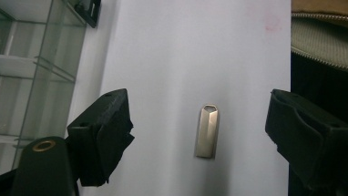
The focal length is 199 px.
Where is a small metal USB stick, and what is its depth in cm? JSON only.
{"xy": [206, 131], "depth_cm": 14.4}
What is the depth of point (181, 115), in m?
0.149
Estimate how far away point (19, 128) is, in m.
0.150
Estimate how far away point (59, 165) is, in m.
0.060
